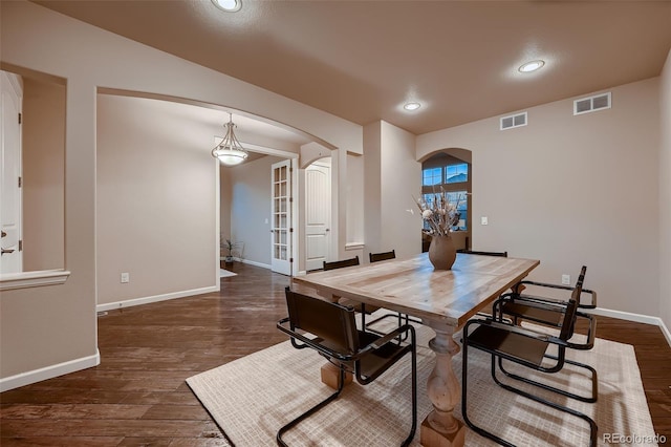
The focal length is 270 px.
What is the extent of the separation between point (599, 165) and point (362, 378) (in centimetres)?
381

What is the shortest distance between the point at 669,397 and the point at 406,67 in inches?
123

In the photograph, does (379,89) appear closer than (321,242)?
Yes

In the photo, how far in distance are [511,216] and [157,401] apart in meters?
4.35

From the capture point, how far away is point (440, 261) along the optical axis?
81.2 inches

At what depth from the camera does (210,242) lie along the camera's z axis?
13.9 feet

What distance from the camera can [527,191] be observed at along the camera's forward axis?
12.0 feet

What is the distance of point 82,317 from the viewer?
202 centimetres

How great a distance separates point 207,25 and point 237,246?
235 inches

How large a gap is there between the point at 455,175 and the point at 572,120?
5.33 meters

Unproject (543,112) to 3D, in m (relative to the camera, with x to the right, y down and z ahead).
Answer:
(2.72, -1.45, 3.52)

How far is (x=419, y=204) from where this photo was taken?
87.8 inches

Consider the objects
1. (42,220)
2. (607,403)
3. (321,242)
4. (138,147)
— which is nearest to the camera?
(607,403)

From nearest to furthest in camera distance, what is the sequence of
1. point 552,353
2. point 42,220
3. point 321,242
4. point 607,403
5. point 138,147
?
point 607,403 < point 552,353 < point 42,220 < point 138,147 < point 321,242

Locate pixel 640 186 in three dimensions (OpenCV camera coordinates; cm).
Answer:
(333, -41, 294)

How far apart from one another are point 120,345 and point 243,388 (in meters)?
1.47

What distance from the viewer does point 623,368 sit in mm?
1996

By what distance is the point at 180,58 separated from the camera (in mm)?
2471

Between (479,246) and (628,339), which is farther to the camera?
(479,246)

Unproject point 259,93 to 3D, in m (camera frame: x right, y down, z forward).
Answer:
(-0.86, -1.46, 3.03)

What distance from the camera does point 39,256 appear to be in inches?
118

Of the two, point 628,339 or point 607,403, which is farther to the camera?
point 628,339

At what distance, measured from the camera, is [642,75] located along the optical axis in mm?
2805
